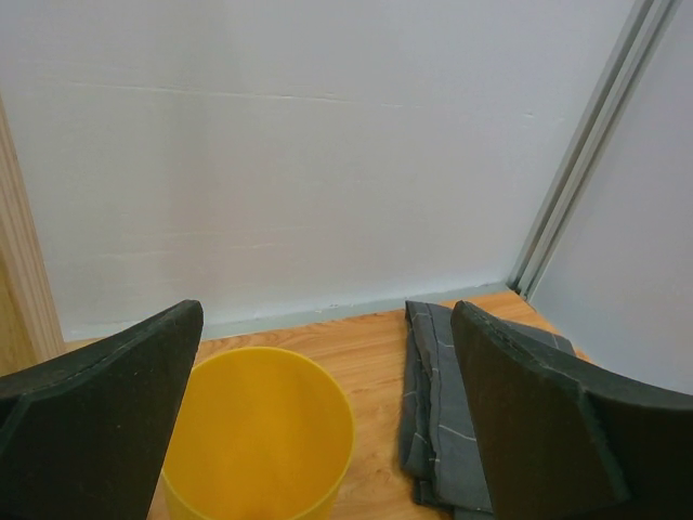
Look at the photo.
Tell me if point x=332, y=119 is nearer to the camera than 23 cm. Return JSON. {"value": false}
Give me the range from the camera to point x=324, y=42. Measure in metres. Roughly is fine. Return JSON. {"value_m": 0.35}
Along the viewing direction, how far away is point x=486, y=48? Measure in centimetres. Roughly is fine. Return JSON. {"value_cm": 42}
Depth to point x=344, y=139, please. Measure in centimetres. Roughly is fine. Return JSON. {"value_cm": 41}
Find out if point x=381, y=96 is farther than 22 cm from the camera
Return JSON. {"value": true}
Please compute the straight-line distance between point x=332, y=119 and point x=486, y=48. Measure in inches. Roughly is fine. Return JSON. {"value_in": 7}
